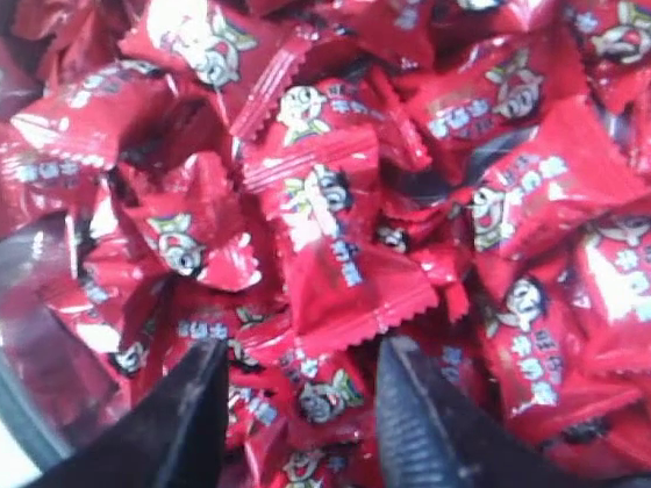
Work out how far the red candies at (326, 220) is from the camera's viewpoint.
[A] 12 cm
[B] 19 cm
[A]
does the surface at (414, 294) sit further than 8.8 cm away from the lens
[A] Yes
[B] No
[A]
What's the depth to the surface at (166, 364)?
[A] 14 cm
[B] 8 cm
[A]
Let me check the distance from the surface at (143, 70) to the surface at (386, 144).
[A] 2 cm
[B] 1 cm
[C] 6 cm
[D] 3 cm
[C]
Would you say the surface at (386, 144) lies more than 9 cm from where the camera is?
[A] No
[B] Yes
[B]
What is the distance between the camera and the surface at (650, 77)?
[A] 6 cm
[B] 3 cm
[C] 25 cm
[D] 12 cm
[D]
